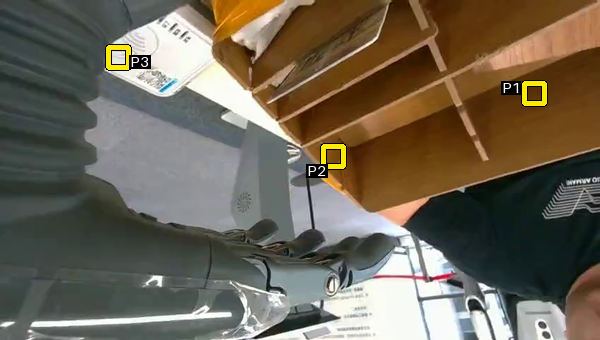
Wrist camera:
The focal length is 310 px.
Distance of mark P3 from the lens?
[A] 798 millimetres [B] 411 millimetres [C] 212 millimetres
[C]
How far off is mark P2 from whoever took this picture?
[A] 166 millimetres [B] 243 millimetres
[B]
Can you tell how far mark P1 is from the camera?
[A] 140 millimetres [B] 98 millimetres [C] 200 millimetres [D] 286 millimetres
[C]
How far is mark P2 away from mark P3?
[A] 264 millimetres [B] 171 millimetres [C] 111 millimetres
[B]
